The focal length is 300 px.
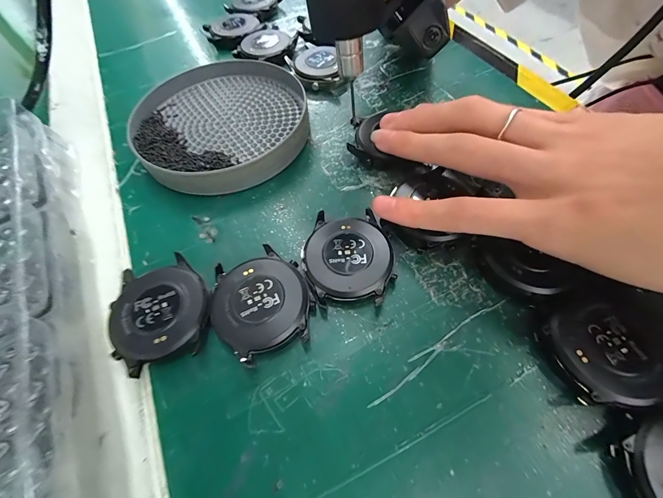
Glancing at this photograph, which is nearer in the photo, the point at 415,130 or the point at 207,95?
the point at 415,130

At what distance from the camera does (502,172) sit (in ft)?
0.436

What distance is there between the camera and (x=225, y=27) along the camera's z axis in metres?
0.270

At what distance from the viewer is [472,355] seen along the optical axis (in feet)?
0.423

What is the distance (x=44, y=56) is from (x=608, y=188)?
0.950 ft

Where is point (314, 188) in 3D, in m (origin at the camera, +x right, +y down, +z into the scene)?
(-0.010, -0.037, 0.183)

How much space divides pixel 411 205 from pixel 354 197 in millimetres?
44

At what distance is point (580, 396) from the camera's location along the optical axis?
0.112 meters

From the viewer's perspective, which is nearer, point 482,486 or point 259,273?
point 482,486

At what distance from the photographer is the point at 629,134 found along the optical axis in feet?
0.367

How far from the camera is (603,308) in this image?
4.89 inches

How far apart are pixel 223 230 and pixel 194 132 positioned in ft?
0.262

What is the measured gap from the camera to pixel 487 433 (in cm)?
11.5

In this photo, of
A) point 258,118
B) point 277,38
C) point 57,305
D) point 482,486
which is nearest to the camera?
point 482,486

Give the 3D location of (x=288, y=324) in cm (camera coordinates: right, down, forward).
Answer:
(-1.9, 3.3, 13.1)

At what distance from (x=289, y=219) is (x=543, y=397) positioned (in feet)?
0.467

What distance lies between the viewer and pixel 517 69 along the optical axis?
0.748 feet

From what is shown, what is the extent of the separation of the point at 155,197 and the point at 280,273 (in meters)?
0.105

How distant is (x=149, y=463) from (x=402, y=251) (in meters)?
0.141

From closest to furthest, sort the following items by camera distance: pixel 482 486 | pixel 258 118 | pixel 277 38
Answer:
pixel 482 486, pixel 258 118, pixel 277 38

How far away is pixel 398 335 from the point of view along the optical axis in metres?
0.136

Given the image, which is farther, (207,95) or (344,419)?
(207,95)

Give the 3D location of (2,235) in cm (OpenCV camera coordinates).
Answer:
(-17.0, -0.7, 15.6)
